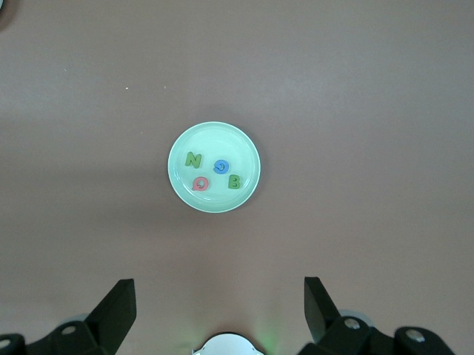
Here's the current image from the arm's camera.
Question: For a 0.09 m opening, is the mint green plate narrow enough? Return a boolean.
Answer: False

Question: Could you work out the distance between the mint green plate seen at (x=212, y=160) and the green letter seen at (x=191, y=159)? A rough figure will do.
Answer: About 0.05 m.

